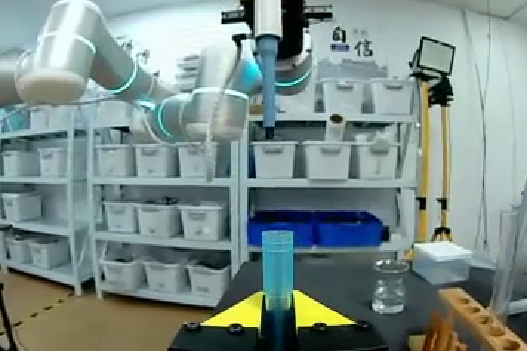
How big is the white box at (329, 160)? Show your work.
Physical span ≈ 27.0 cm
Edge pixels: (305, 160), (350, 160)
Apparent span = 350 − 305 = 45 px
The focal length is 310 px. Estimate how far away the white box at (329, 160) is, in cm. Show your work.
Depth = focal length × physical span ÷ apparent span = 310 × 27.0 ÷ 45 = 186.0 cm
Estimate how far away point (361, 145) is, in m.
1.896
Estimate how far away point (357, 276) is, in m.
0.696
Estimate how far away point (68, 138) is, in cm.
202.9
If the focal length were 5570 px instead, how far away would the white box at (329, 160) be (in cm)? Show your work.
Depth = focal length × physical span ÷ apparent span = 5570 × 27.0 ÷ 45 = 3342.0 cm
